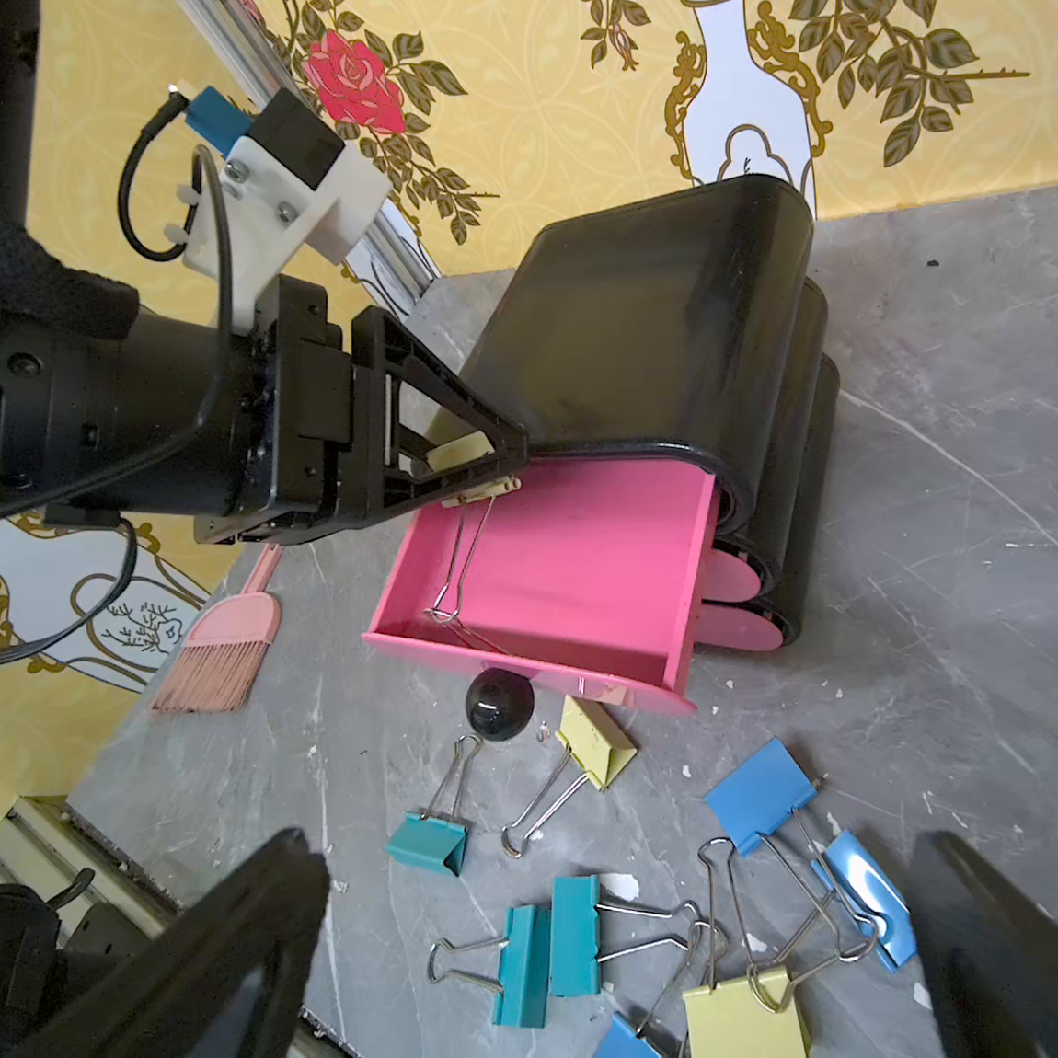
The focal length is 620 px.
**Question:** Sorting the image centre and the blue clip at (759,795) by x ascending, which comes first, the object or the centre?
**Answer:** the centre

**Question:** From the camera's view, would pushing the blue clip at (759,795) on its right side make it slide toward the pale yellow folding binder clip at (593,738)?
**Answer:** yes

